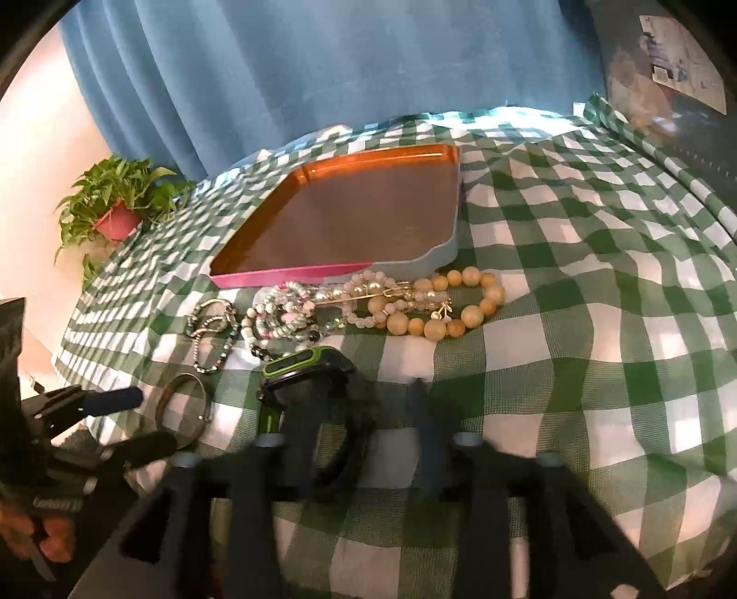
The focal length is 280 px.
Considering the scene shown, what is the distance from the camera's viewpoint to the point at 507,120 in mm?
393

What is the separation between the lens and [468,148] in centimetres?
31.9

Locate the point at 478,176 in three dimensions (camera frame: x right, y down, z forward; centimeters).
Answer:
(12.0, -14.5, 26.1)

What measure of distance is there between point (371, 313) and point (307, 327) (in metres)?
0.044

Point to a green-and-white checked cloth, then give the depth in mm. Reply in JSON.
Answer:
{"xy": [576, 285], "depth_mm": 131}

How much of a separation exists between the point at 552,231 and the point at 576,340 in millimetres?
113

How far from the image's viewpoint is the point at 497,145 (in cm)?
31.0

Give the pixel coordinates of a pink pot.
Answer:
(118, 224)

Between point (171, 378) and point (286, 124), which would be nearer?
point (171, 378)

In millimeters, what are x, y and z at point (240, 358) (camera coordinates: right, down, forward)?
(-91, 34, 189)

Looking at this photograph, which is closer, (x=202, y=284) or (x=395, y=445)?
(x=395, y=445)

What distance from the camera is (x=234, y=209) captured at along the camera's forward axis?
0.404m

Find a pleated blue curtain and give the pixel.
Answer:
[322, 69]

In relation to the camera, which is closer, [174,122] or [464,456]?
[464,456]

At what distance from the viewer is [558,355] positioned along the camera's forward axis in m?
0.112

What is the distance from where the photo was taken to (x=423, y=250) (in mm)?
208

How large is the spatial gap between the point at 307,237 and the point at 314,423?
22.5 centimetres

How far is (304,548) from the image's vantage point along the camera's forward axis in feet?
0.312

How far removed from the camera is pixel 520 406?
106 millimetres

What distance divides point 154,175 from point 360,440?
826 millimetres

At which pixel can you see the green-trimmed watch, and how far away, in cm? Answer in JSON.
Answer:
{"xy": [313, 382], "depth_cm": 12.0}
